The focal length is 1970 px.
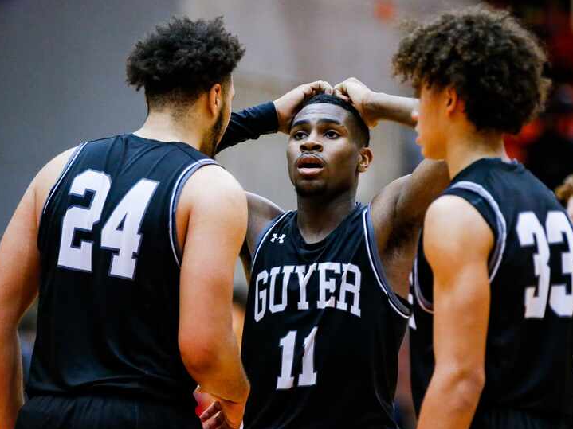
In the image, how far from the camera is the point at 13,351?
768 cm

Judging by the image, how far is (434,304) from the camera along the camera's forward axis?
21.1ft

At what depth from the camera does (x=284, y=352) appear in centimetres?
883

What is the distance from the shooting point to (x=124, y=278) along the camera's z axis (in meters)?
7.24

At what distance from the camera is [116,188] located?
740 centimetres

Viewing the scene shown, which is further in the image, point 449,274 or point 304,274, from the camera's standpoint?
point 304,274

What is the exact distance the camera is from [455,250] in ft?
20.6

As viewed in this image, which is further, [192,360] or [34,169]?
[34,169]

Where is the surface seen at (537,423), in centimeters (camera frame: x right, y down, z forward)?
(84, 70, 659)

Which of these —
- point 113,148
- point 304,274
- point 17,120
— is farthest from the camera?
point 17,120

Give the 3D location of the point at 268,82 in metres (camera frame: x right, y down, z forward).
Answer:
(-0.18, -1.32, 19.64)

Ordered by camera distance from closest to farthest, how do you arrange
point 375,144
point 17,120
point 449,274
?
point 449,274, point 17,120, point 375,144

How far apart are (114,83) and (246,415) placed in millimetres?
9462

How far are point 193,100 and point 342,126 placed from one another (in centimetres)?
191

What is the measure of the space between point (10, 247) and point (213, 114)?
1.01 metres

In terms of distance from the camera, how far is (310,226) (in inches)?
376

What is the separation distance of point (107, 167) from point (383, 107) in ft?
7.15

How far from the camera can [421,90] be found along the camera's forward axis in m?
7.07

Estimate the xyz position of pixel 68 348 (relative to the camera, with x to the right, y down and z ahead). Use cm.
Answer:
(-81, 50, 731)

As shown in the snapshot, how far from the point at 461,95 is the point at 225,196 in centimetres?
104

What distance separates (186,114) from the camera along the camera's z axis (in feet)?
25.8

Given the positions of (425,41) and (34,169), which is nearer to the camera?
(425,41)

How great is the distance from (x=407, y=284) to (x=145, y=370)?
2244 millimetres
